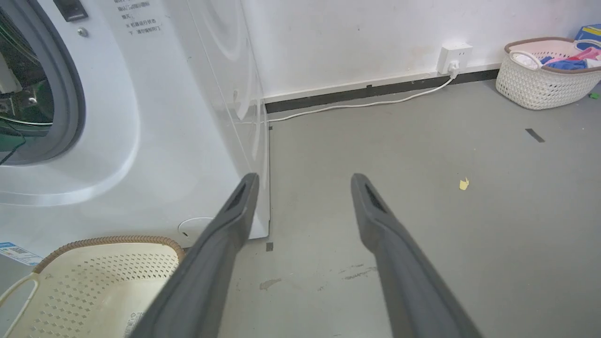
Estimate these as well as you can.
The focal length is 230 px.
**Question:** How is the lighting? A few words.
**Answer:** Bright and fairly even

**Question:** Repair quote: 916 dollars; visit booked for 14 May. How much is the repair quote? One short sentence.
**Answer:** The repair quote is 916 dollars.

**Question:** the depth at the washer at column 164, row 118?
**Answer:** about 27.2 centimetres

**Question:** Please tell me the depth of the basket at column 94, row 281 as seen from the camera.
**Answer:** about 45.8 centimetres

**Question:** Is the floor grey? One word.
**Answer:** Yes

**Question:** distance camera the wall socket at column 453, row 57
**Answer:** about 77.5 centimetres

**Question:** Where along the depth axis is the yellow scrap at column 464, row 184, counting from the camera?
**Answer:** about 58.1 centimetres

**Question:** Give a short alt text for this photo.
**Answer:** Gripper facing a laundry area floor

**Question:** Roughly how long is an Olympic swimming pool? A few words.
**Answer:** 50 metres

